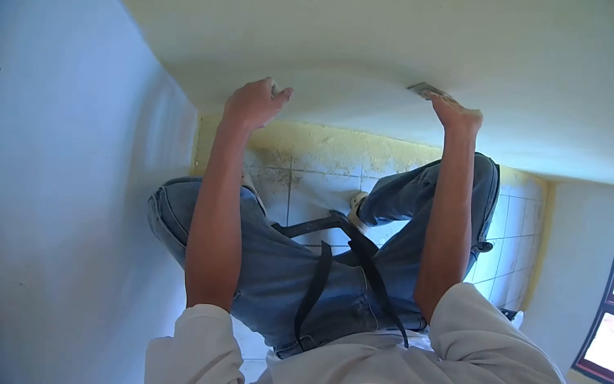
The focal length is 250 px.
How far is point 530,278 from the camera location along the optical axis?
1.437 metres

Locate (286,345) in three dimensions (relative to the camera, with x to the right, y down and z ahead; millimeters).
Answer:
(-42, 293, 413)

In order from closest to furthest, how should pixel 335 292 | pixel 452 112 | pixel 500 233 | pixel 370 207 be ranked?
pixel 452 112, pixel 335 292, pixel 370 207, pixel 500 233

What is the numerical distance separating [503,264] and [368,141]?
1437 mm

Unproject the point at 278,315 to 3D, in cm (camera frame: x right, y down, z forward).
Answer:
(-5.2, 21.6, 39.9)

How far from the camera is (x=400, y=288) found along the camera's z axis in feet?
1.402

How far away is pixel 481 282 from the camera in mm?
1343

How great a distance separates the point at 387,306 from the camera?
41.3 centimetres

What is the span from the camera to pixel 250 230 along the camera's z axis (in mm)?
418

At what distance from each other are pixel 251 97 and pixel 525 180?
76.89 inches

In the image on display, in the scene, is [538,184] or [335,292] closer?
[335,292]

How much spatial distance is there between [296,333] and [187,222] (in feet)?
0.878

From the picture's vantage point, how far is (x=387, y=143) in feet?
3.433

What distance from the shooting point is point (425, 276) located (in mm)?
353

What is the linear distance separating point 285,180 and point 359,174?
30.9 cm

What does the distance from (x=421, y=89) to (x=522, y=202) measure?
1672 mm

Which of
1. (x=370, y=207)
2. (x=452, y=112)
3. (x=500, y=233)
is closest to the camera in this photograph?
(x=452, y=112)

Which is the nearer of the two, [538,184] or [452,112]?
[452,112]

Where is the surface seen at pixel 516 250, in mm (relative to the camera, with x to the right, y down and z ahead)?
(1618, 452, 1399)

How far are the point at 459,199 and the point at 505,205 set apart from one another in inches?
58.20

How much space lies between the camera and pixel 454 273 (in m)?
0.333

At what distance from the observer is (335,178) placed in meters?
1.013

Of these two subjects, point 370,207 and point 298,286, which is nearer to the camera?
point 298,286
